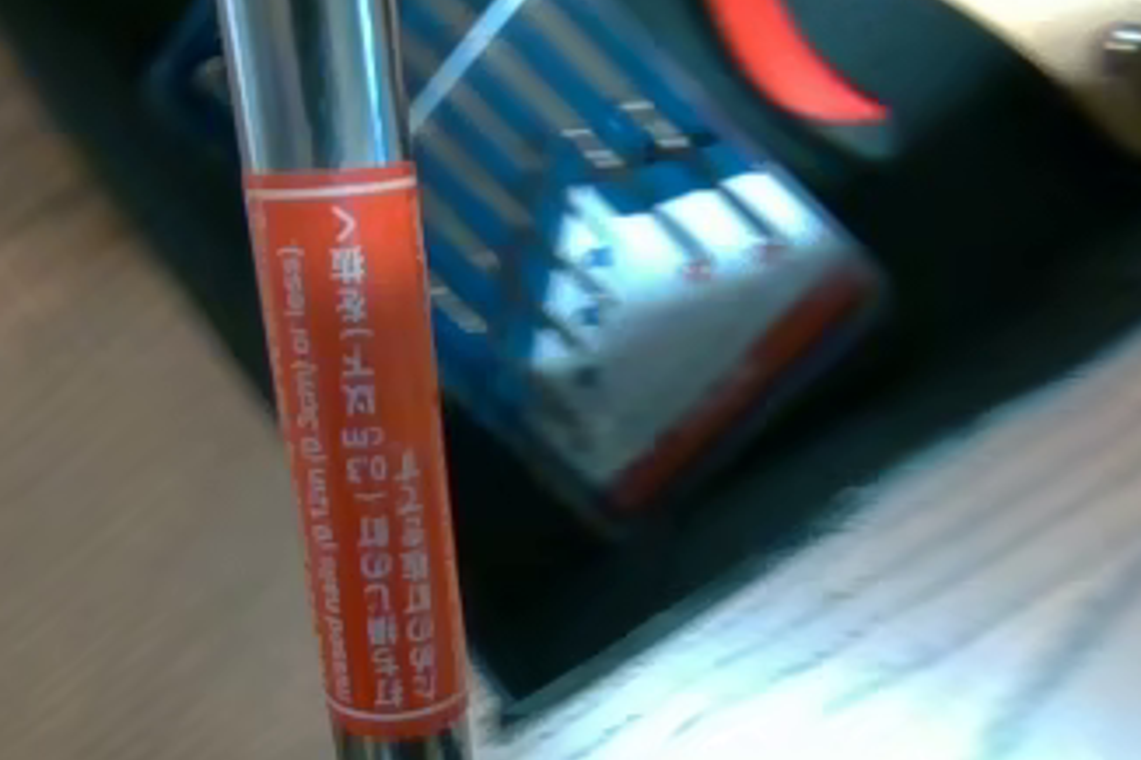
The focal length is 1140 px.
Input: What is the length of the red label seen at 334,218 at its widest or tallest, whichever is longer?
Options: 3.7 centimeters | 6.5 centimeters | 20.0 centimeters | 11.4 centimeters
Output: 3.7 centimeters
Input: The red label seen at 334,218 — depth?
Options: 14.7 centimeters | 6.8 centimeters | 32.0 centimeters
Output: 6.8 centimeters
